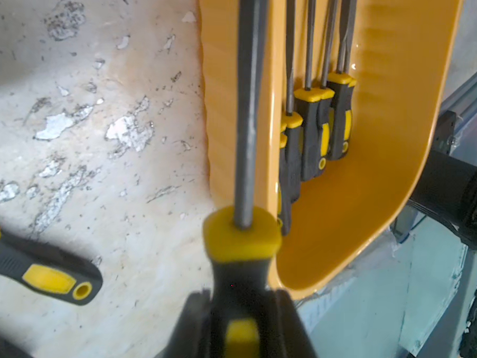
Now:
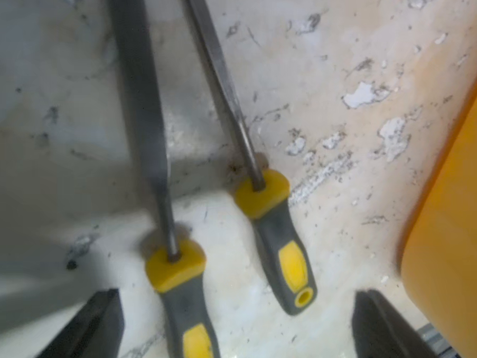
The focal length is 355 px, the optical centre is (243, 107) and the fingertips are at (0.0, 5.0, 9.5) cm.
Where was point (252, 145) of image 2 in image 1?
out of view
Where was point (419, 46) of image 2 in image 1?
[99, 60]
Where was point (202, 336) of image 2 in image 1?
out of view
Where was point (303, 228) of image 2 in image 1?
[73, 237]
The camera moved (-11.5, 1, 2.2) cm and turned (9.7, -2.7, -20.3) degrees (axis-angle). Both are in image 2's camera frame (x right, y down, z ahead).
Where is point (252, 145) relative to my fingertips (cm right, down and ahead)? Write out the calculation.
Match in image 1: out of view, so can't triangulate
Estimated depth ≈ 11.0 cm
Right of the camera = (x - centre x) · depth / focal length = (252 - 243) · 11.0 / 355 = 0.3 cm
Down from the camera = (y - centre y) · depth / focal length = (145 - 107) · 11.0 / 355 = 1.2 cm
Offset = (right, down, depth) - fingertips = (0.3, 1.2, 11.0) - (0.0, 5.0, 9.5) = (0.3, -3.8, 1.5) cm
Between the fingers? no
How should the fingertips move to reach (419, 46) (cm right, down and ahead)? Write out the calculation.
Match in image 1: (99, 60)
Lens distortion: small
Without the rotation = (99, 60) rotated by (-9.7, 2.7, 20.3) degrees = (134, 77)
Parallax in x = 134 - 419 = -285 px
Pixels from centre = 134 - 243 = -109 px
Depth = (focal length · move right - pixels from centre · move ahead) / parallax = (355 · (-11.5) - (-109) · 2.2) / (-285) = (-4082.5 - (-239.8)) / (-285) = -3842.7 / (-285) = 13.5 cm
Right of the camera = (x - centre x) · depth / focal length = (419 - 243) · 13.5 / 355 = 6.7 cm
Down from the camera = (y - centre y) · depth / focal length = (46 - 107) · 13.5 / 355 = -2.3 cm
Offset = (right, down, depth) - fingertips = (6.7, -2.3, 13.5) - (0.0, 5.0, 9.5) = (6.7, -7.3, 4.0) cm
Between the fingers? no
